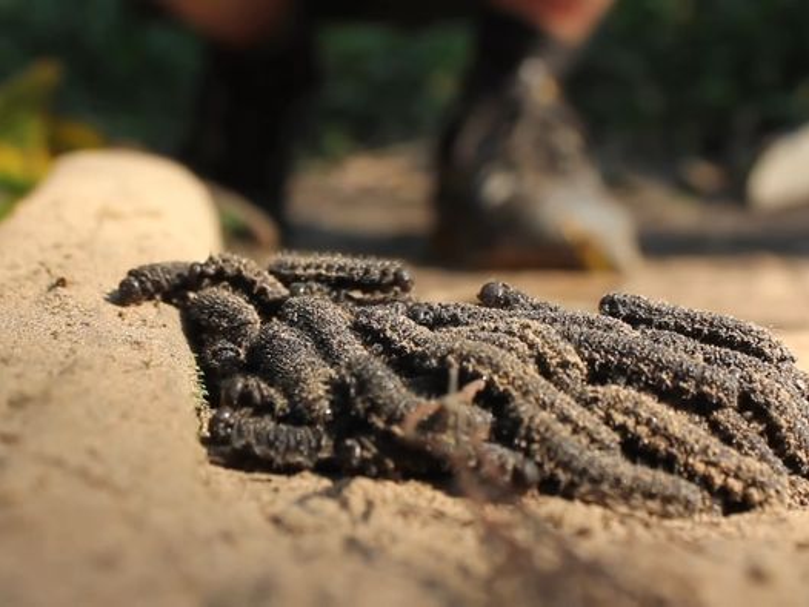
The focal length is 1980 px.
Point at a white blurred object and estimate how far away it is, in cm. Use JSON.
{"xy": [805, 165], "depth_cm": 182.5}
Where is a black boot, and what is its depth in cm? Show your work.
Location: (523, 165)
Edge pixels: (486, 11), (548, 263)
Apparent size = sqrt((548 - 486)^2 + (263 - 11)^2) = 260 px
Physical size: about 19.1 cm
Distance from the camera = focal length * physical size / apparent size = 1980 * 19.1 / 260 = 145.5 cm
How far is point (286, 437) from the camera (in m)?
0.900
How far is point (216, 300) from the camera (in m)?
0.975
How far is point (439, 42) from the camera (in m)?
2.095
